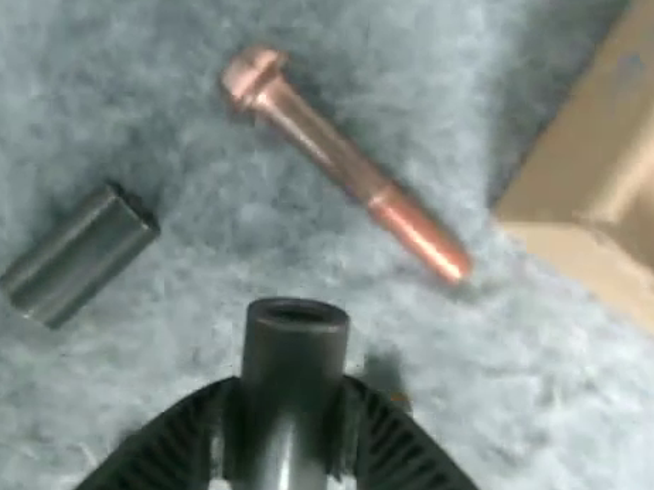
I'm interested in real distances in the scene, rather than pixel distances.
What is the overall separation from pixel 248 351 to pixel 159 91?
74 mm

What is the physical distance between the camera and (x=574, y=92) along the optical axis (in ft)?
0.520

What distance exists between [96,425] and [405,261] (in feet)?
0.285

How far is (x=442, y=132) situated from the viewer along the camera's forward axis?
0.161 meters

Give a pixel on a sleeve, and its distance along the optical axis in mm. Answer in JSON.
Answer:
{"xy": [293, 342], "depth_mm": 106}

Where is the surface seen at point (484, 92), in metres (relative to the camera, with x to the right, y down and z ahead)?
(0.039, -0.038, 0.161)

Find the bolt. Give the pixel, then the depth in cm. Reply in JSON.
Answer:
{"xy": [336, 163], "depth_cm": 15.0}

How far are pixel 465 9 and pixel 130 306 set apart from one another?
0.357ft

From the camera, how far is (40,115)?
151 millimetres

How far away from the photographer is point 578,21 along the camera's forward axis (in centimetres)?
16.3

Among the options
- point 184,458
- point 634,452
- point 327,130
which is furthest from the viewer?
point 634,452

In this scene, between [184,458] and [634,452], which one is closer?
[184,458]

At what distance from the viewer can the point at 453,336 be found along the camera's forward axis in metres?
0.163

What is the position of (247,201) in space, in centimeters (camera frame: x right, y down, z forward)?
(-2.0, -1.1, 15.6)

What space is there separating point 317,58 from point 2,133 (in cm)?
7.6

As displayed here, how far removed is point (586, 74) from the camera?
15.9 cm

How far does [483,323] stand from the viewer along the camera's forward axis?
164mm

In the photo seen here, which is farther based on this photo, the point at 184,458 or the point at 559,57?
the point at 559,57

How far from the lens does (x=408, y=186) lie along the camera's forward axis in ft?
0.526
